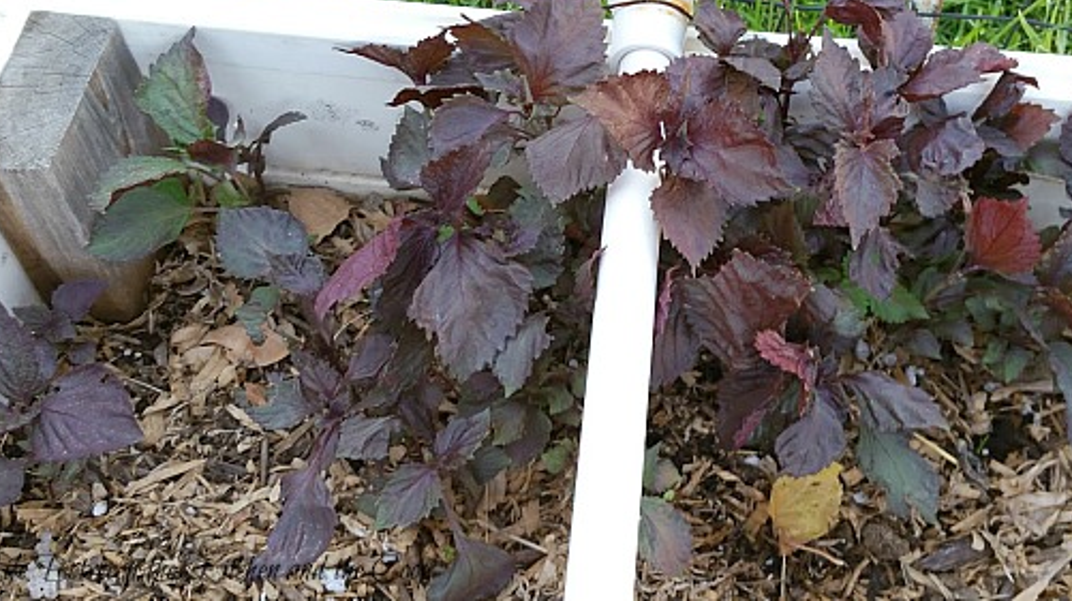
1. What's the green leaf at <178, 93>'s width (centimetres)? Round it. Digits only.
4
2. What distance is the yellow fallen leaf at <805, 507> from the camera at (centimetres)? Round it. Digits only.
100
3. 2 cm of clearance, enough for the yellow fallen leaf at <805, 507>? True or false?
false
